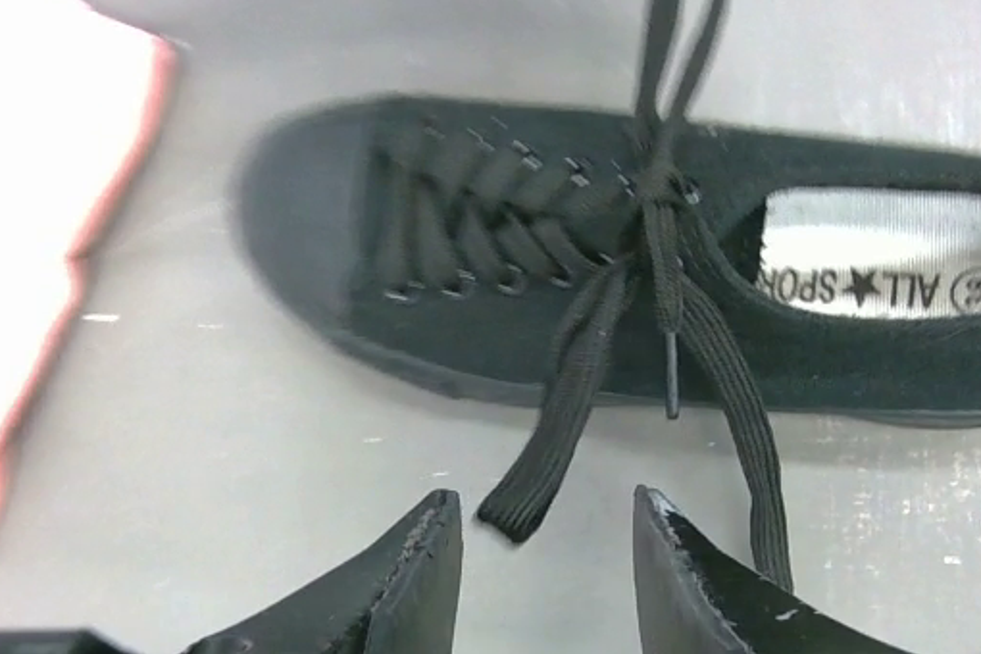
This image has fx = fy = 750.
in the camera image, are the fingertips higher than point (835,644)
yes
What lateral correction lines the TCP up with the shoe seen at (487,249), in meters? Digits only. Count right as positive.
-0.015
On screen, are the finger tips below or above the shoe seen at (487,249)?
below
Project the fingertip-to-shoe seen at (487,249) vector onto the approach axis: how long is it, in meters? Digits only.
0.080
